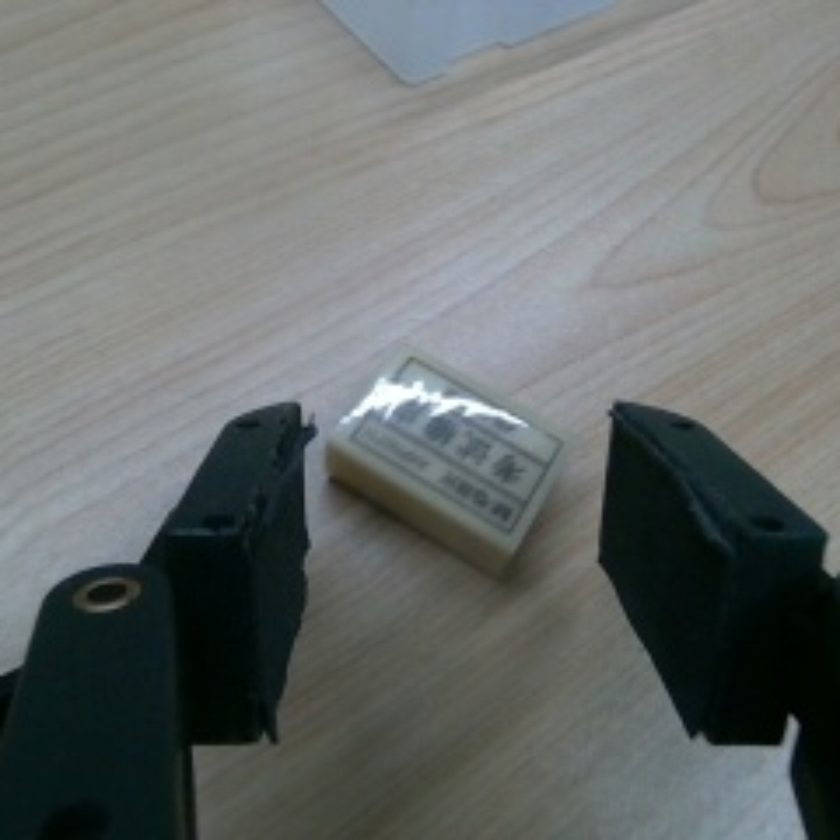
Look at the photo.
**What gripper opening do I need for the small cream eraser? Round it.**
approx. 3 centimetres

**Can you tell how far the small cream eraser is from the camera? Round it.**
approx. 12 centimetres

